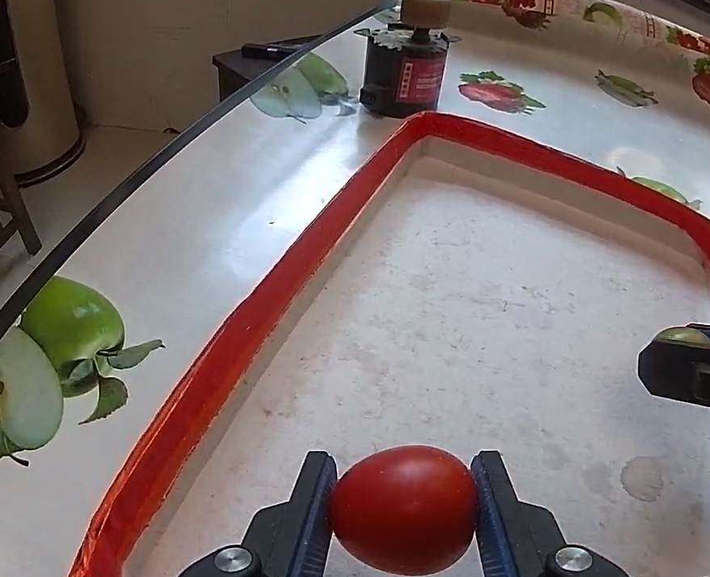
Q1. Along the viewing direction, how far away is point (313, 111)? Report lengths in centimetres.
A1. 32.5 cm or so.

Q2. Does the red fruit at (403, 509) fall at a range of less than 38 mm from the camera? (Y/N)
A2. N

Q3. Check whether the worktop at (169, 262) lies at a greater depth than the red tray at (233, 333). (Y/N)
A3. Y

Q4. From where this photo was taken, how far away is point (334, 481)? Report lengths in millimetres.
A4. I'd say 115 mm.

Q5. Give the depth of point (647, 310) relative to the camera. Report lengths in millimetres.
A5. That's 219 mm.

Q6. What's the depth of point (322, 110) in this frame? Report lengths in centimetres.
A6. 32.9 cm.

